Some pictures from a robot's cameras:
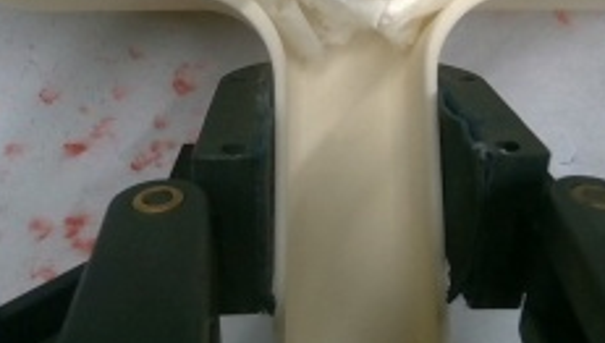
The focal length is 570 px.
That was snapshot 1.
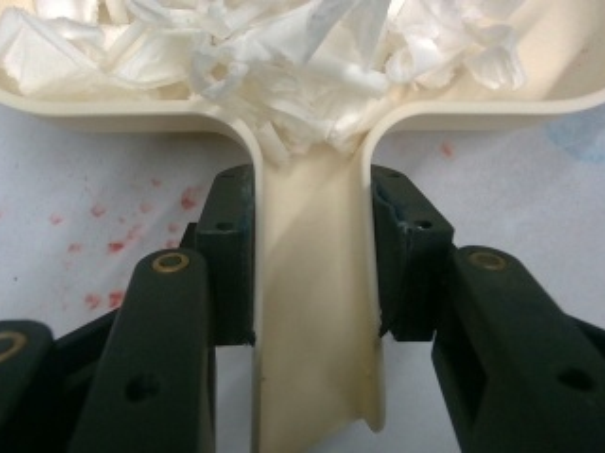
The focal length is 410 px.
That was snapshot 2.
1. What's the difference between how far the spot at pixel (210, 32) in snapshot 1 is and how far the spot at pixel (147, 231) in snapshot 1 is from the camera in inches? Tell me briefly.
Around 1.9 inches deeper.
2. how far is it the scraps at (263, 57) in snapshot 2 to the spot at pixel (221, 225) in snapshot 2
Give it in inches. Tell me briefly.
~1.5 inches
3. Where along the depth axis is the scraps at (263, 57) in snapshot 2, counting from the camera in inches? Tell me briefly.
3.3 inches from the camera.
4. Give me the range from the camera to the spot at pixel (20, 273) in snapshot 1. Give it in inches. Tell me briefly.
Depth: 4.5 inches.
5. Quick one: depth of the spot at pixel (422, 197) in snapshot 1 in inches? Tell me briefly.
Looks like 3.6 inches.
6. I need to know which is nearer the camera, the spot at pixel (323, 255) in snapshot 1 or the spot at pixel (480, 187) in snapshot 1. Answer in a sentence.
The spot at pixel (480, 187) in snapshot 1 is closer to the camera.
